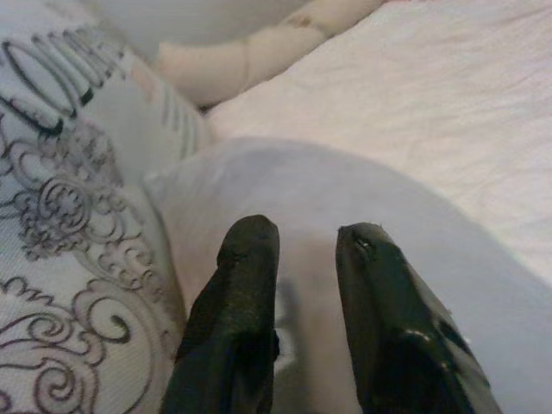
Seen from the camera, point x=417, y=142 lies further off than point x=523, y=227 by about 7 in.
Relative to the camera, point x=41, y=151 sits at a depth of 7 in.
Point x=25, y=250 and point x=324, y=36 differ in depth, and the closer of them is point x=25, y=250.
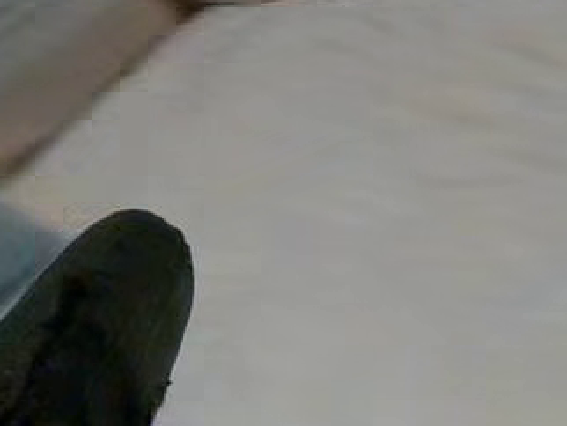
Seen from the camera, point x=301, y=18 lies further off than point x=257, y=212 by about 16 in.
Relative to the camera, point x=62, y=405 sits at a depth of 3 in.
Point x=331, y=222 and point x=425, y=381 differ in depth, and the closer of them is point x=425, y=381.
